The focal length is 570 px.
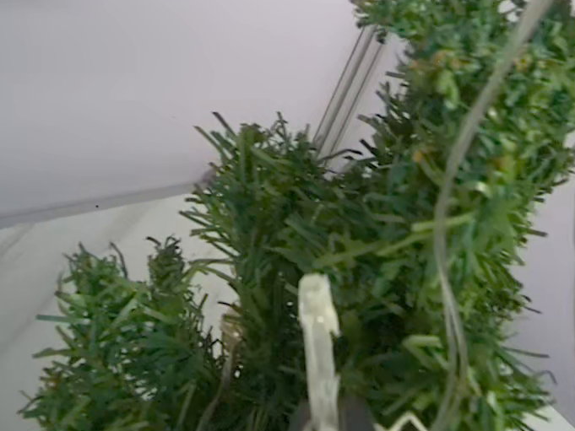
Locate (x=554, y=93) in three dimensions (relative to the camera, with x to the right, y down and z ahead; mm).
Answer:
(66, -28, 133)

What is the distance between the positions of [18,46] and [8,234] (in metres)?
0.165

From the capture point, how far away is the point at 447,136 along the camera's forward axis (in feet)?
0.433

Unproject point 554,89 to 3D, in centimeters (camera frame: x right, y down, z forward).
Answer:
(6.6, -2.9, 13.2)

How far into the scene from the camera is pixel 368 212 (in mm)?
165

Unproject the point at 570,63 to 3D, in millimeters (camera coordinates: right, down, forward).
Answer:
(72, -36, 135)

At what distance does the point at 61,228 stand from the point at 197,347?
15.57 inches

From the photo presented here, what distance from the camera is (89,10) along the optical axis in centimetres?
51.3

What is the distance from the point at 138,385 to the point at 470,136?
154 millimetres

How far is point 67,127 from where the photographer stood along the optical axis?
582mm

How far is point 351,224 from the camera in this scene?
17.6 cm

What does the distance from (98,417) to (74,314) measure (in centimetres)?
3.4

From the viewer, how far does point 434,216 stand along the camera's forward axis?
0.452 feet

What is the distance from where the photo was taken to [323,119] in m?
0.891

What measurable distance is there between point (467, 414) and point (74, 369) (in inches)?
5.25

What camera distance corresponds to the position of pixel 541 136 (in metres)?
0.132

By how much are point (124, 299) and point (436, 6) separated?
152 mm

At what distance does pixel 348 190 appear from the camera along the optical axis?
7.39 inches
